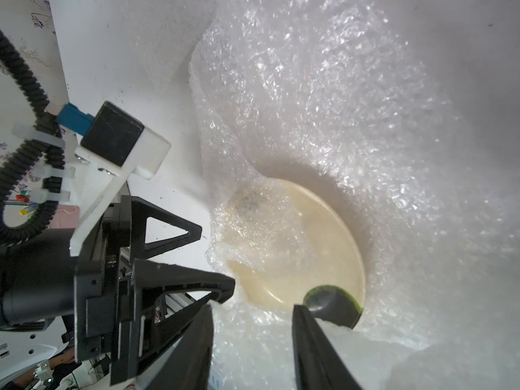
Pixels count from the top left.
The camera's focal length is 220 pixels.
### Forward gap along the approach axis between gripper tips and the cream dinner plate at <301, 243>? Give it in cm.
10.4

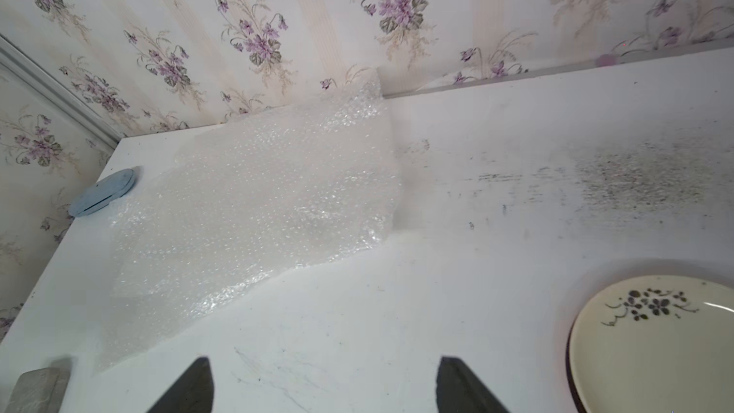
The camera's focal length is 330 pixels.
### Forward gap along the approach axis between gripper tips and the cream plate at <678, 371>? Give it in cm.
10.5

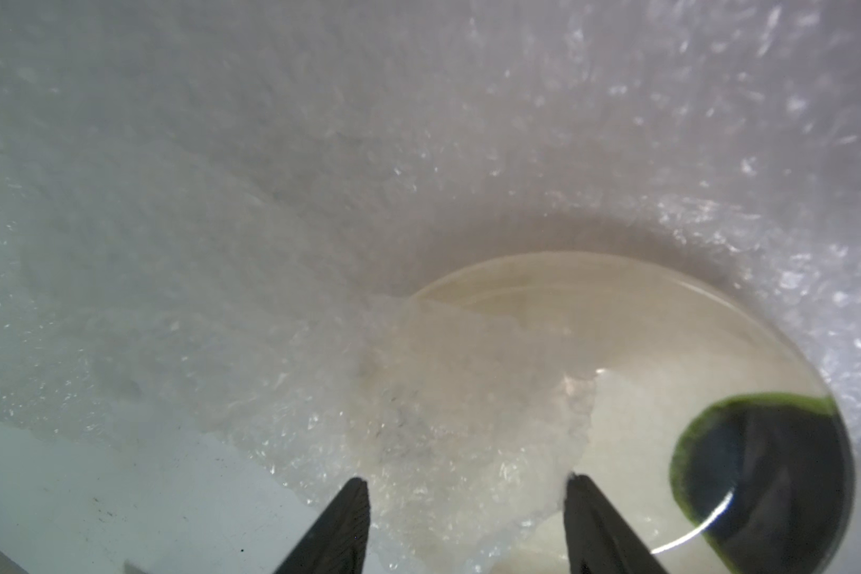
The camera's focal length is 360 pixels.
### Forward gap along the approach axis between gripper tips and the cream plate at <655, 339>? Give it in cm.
2.9

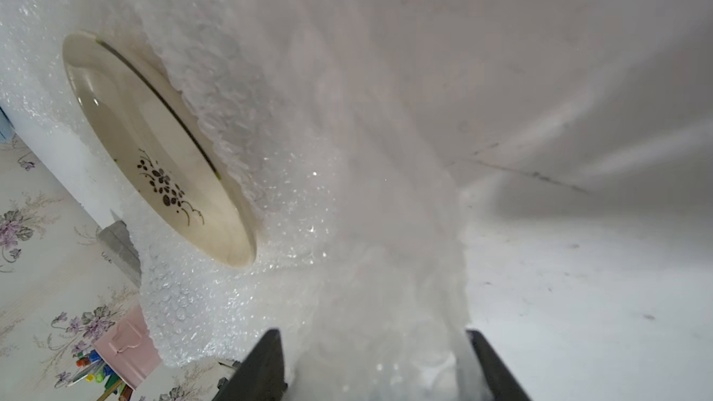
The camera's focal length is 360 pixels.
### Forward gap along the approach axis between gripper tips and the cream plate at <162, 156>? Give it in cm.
14.7

